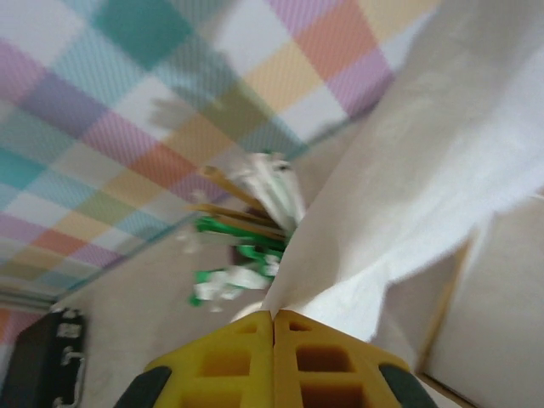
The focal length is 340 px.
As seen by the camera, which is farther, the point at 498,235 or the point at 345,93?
the point at 345,93

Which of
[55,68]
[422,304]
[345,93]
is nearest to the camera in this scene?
[422,304]

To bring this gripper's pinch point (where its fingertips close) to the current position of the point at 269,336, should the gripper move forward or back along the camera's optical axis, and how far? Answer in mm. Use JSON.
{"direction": "back", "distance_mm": 18}

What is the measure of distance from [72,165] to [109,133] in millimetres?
103

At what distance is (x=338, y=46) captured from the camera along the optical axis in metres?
0.45

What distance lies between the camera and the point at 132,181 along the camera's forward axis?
2.001 feet

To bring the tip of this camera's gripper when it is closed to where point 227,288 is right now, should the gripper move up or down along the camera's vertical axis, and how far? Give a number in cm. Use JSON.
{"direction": "down", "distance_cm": 3.6}

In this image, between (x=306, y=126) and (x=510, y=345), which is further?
(x=306, y=126)

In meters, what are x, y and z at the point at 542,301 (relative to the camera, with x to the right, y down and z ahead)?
(0.241, 0.085, 0.291)

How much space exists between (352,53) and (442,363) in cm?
39.6

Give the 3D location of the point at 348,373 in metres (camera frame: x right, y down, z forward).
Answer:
(0.015, 0.031, 0.061)

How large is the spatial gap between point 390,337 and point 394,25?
0.40m

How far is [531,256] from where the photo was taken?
1.009 feet

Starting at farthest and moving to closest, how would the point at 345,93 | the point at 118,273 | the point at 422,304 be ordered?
the point at 118,273 > the point at 345,93 > the point at 422,304

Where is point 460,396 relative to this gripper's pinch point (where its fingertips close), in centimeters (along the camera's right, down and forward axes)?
(17.1, 13.7, 20.5)

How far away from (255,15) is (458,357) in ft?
1.42

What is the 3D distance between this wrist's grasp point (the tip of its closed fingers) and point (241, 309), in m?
0.44

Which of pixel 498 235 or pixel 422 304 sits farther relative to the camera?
pixel 422 304

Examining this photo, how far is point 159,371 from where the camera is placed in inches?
2.43

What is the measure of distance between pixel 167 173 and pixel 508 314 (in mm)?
528

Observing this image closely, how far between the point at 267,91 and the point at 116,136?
247 mm

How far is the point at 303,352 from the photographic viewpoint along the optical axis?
71 mm

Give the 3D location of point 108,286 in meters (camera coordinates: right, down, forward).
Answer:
(-0.373, 0.189, 0.775)

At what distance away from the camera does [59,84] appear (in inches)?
17.35

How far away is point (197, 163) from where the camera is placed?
1.955ft

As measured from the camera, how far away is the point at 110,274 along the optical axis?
0.79 m

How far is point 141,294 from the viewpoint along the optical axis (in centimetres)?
68.4
